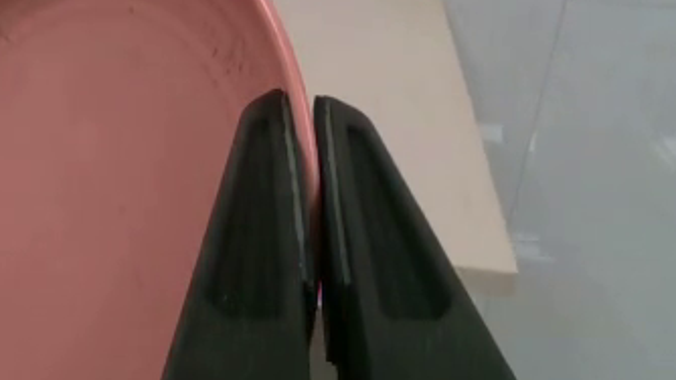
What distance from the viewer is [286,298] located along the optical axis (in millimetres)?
83

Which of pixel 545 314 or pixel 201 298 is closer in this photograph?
pixel 201 298

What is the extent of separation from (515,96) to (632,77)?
15.1 centimetres

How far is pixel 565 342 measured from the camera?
1188 mm

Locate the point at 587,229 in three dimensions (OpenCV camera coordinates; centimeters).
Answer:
(37.4, 5.6, 106.5)

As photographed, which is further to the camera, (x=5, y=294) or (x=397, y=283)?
(x=5, y=294)

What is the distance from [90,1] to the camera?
15.6cm

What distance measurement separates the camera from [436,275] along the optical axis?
88 millimetres

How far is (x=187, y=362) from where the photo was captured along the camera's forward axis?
7.3 centimetres

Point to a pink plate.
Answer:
(15,217)

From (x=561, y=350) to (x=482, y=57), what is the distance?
1.822ft

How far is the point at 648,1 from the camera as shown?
0.876 m

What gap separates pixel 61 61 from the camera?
0.161 metres

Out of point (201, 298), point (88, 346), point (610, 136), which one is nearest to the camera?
point (201, 298)

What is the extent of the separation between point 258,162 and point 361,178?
16 mm

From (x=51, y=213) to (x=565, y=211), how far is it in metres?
0.980

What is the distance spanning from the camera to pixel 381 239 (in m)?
0.092

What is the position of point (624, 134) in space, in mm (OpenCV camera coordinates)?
(397, -81, 978)
